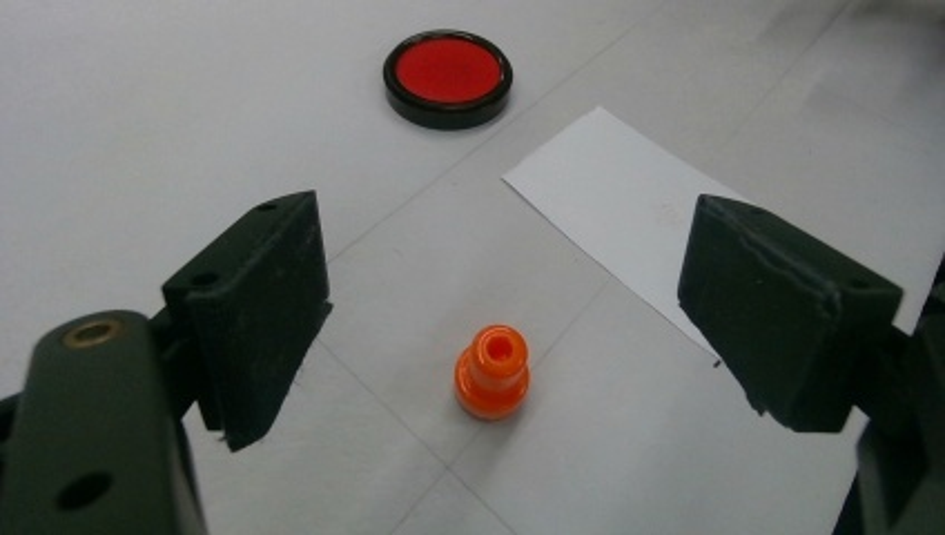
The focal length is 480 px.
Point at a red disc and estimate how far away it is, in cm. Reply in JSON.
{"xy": [446, 67], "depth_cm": 25.3}
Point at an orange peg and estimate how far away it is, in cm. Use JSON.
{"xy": [491, 377], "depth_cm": 14.5}
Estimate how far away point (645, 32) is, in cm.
30.5
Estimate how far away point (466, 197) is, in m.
0.221
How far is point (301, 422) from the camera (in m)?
0.162
